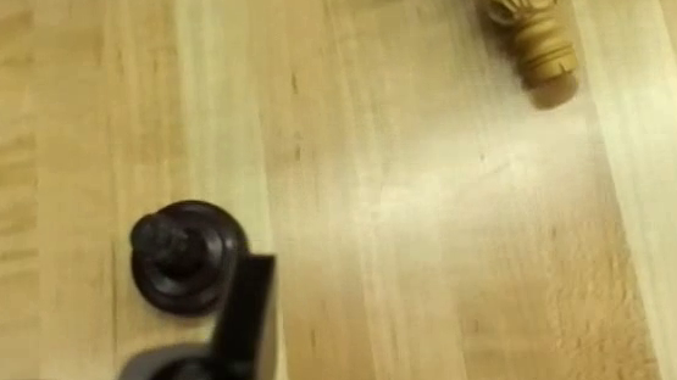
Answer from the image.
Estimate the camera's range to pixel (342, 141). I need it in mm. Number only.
286
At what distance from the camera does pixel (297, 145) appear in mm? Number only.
289
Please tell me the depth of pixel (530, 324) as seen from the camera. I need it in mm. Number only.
259
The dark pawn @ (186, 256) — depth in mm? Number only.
264
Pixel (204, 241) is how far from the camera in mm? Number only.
271
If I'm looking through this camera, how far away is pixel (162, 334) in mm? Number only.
281
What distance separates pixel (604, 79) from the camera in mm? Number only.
274
